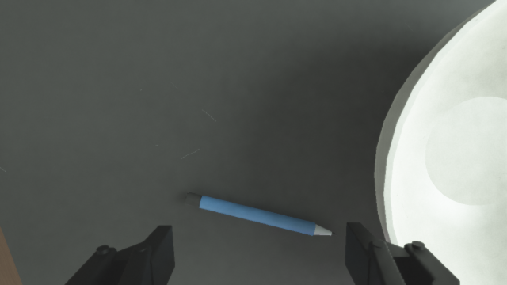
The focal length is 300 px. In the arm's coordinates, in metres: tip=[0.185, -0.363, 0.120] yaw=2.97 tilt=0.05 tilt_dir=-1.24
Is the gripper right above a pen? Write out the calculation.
Pen: pixel (255, 214)
Going straight down, the gripper lands at: (260, 194)
Error right in the image ≈ -0.004 m
Error up in the image ≈ -0.012 m
Image right, in the arm's axes = (cos(yaw), sin(yaw)) = (cos(2.97), sin(2.97)) = (-0.985, 0.171)
Image up, in the arm's axes = (-sin(yaw), cos(yaw)) = (-0.171, -0.985)
Move = error right · image right + error up · image up = -0.004 · (-0.985, 0.171) + (-0.012) · (-0.171, -0.985) = (0.006, 0.011) m
New position = tip + move = (0.185, -0.363) + (0.006, 0.011) = (0.191, -0.352) m
Distance to move = √(0.006² + 0.011²) = 0.013 m
Lined up (within 0.02 m)? 0.013 < 0.02, so yes
